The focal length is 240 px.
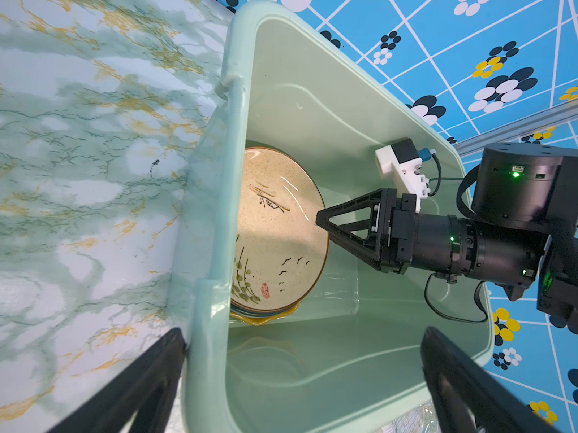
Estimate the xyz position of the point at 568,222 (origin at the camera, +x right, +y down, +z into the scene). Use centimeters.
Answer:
(22.4, 0.5, 18.2)

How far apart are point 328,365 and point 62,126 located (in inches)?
12.44

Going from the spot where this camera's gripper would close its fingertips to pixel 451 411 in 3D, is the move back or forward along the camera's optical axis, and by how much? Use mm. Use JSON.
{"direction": "back", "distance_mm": 17}

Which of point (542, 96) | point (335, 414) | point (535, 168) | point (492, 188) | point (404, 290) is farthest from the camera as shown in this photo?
point (542, 96)

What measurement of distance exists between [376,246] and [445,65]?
482 millimetres

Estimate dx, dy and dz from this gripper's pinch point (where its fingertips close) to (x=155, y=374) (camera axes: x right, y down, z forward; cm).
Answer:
(-4.7, 0.1, -1.5)

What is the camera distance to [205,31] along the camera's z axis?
34.3cm

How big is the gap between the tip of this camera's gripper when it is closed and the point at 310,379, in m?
0.102

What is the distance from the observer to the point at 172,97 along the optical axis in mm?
302

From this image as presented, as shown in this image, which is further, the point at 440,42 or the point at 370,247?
the point at 440,42

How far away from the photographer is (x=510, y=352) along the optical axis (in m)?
0.620

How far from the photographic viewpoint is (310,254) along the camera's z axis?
0.327 m

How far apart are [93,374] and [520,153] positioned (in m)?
0.399

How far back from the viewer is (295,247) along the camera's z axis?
0.321 m

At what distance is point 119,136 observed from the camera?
26.3 centimetres

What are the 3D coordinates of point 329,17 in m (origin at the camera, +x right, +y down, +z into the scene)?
(0.072, -0.330, 0.408)

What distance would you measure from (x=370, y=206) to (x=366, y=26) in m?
0.357

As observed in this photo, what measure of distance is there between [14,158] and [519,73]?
0.834 meters

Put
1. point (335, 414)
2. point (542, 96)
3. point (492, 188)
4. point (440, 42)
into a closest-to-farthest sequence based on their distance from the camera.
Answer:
point (335, 414) < point (492, 188) < point (440, 42) < point (542, 96)

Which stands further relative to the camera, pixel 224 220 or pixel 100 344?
pixel 100 344

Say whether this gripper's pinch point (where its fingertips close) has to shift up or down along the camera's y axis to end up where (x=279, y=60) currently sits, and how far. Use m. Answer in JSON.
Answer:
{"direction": "up", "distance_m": 0.163}

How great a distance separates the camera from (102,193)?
0.248 m

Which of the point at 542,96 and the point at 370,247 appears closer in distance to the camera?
the point at 370,247

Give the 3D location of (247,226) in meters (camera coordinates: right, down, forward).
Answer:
(-0.046, 0.009, 0.286)

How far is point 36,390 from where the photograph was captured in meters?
0.207

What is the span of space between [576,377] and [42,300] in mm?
939

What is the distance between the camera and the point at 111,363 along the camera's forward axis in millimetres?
234
